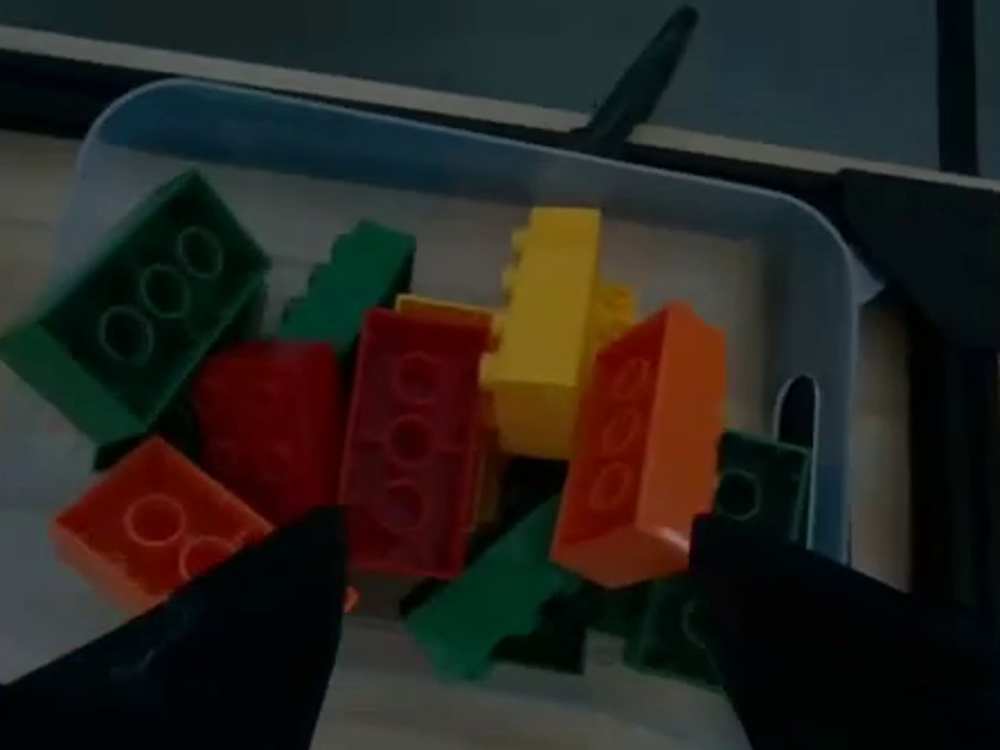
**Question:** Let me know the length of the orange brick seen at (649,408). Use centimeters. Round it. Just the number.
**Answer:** 7

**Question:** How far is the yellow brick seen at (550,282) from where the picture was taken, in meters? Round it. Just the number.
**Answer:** 0.19

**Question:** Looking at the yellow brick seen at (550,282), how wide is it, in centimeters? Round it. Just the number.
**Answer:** 2

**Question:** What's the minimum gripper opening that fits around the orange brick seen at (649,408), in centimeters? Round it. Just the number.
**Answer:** 3

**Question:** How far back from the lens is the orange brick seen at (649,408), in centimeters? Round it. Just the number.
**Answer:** 16

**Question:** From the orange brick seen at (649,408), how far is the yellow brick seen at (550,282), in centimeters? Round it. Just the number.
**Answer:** 4

